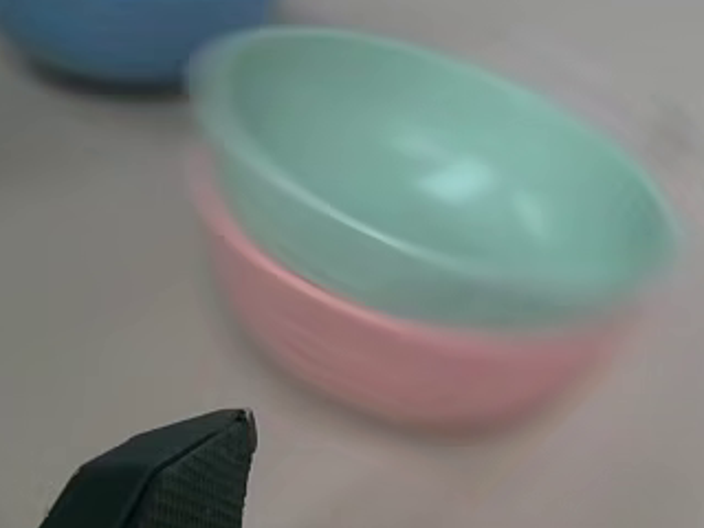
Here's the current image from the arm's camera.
I need to know which of the stacked bowls at column 430, row 177 and the surface at column 355, row 344 is farther from the camera.
=> the stacked bowls at column 430, row 177
So how far away from us is the surface at column 496, row 370 in this picture, in cm?
=> approximately 21.9 centimeters
Which is farther out, the surface at column 487, row 350 or the surface at column 471, row 212?
=> the surface at column 471, row 212
How far off is the stacked bowls at column 430, row 177 from the surface at column 663, row 214, in cm?
=> approximately 8.3 centimeters
distance the surface at column 452, row 225 and the surface at column 487, row 350
Report lengths in cm.
=> approximately 9.5 centimeters
